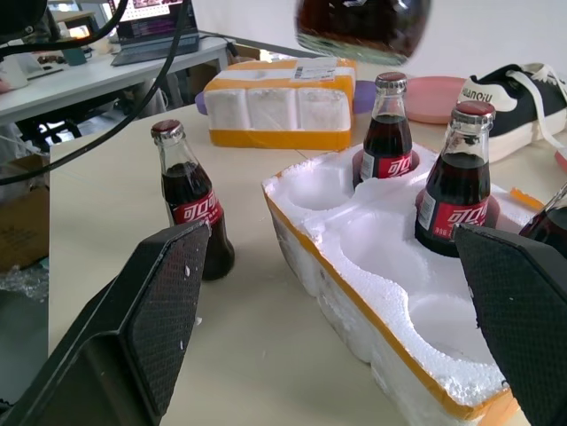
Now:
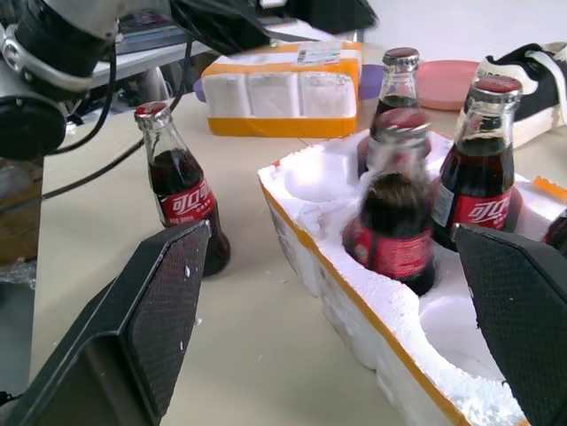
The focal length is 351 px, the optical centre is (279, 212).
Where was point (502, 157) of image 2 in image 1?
[480, 170]
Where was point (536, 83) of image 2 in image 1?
[516, 101]
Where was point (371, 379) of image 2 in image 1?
[366, 372]
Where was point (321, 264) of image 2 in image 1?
[321, 266]
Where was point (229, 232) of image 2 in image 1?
[233, 238]
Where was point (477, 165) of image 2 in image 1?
[458, 177]
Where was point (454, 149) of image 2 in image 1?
[439, 162]
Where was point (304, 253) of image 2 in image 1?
[305, 256]
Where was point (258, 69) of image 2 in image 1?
[257, 85]
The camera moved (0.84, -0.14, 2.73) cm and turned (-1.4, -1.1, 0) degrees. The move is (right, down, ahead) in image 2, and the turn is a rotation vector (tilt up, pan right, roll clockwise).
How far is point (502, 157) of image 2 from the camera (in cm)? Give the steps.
Match in image 1: (480, 170)
Lens distortion: small
Without the rotation = (480, 170) rotated by (1.4, 1.1, 0) degrees = (490, 161)
Parallax in x = 490 - 502 = -12 px
Pixels from centre = 490 - 279 = 211 px
Depth = (focal length × move right - pixels from centre × move ahead) / parallax = (351 × 0.84 - 211 × 2.73) / (-12) = (294.84 - 576.03) / (-12) = -281.19 / (-12) = 23.4 cm
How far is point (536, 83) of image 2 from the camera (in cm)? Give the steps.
Match in image 1: (516, 101)
Lens distortion: small
Without the rotation = (516, 101) rotated by (1.4, 1.1, 0) degrees = (528, 90)
Parallax in x = 528 - 536 = -8 px, too small to triangulate
Depth ≈ 44.5 cm
